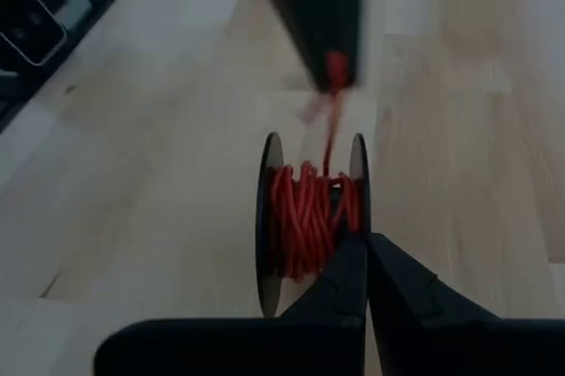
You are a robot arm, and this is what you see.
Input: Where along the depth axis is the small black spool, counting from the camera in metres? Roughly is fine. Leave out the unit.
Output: 0.11
